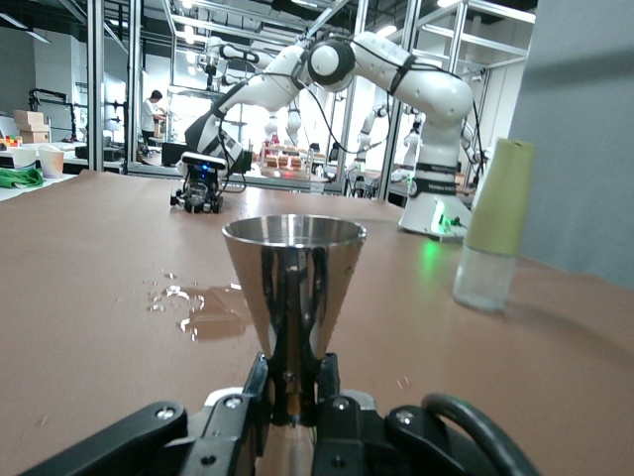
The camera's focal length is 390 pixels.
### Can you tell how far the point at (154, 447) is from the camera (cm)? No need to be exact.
10cm

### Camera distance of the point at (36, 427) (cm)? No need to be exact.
24cm

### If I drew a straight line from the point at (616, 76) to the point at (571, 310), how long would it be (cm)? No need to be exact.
125cm

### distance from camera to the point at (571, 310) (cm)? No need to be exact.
57cm

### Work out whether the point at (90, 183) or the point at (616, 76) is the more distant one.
The point at (616, 76)

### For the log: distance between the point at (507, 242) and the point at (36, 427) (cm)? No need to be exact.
52cm

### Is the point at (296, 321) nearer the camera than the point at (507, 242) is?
Yes

